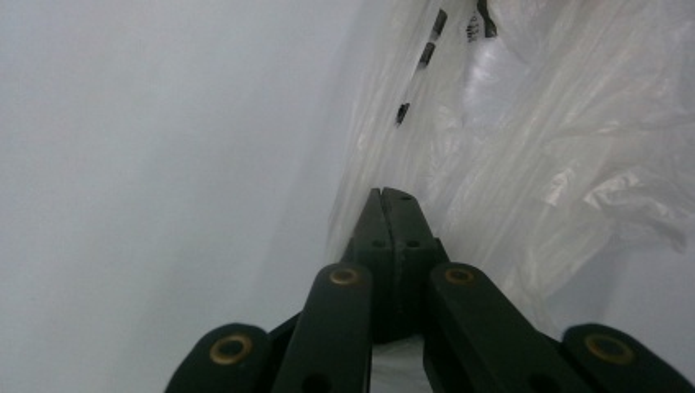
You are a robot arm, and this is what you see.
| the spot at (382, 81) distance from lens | 0.135 m |
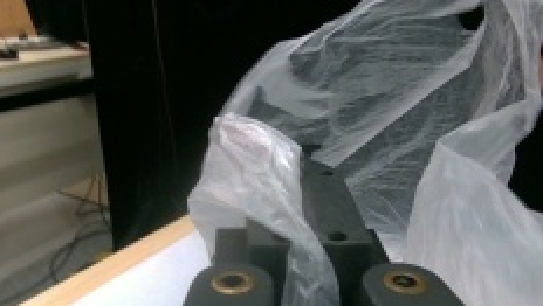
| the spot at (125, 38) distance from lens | 1.502 m |
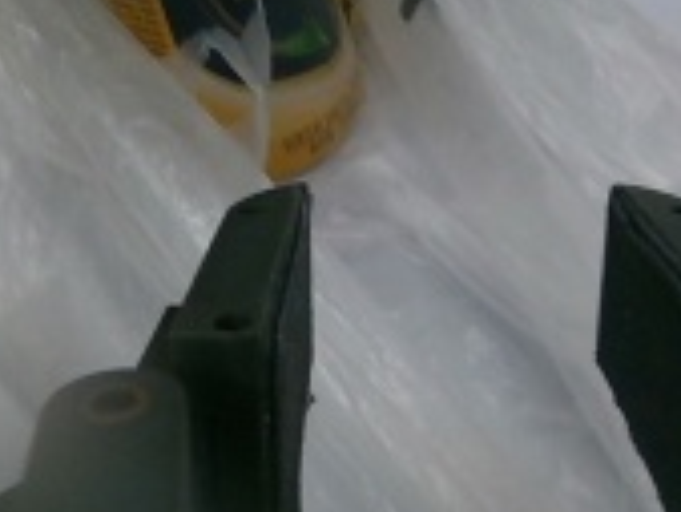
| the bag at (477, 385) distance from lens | 0.195 m |
